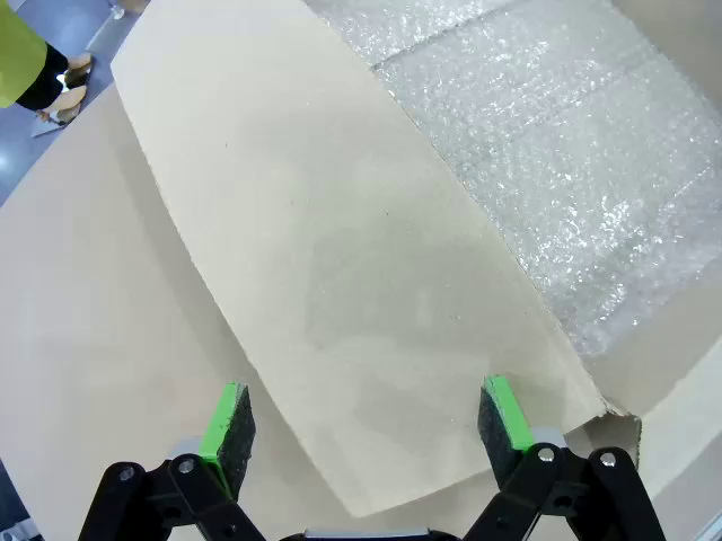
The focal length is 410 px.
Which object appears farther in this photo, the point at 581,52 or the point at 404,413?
the point at 581,52

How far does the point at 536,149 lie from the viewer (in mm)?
227

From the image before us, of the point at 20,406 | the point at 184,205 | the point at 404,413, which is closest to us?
the point at 404,413

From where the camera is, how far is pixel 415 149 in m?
0.149

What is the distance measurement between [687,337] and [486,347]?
91 mm

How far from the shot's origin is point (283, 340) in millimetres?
183

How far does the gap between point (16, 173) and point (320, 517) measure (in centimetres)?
208.4

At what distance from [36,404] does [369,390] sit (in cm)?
31.0

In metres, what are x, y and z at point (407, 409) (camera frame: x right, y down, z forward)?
(0.019, 0.055, 0.162)

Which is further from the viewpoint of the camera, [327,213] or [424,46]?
[424,46]

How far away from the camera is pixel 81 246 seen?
10.71 inches

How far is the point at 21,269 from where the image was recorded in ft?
0.923

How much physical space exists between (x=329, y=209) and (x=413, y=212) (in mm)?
36

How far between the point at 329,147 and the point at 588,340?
0.162 m

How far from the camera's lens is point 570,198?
8.69 inches

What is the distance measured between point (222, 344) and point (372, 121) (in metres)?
0.169

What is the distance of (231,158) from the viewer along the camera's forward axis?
18.5 centimetres

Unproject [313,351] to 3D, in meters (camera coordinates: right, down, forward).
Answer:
(-0.021, 0.033, 0.177)

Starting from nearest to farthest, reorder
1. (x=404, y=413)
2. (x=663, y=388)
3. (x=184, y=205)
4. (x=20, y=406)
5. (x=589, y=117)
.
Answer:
(x=663, y=388), (x=404, y=413), (x=184, y=205), (x=589, y=117), (x=20, y=406)

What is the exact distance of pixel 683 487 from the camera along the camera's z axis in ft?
0.665

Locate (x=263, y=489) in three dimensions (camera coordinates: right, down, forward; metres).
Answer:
(-0.064, 0.139, 0.238)

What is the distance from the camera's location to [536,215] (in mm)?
222

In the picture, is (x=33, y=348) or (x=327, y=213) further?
(x=33, y=348)
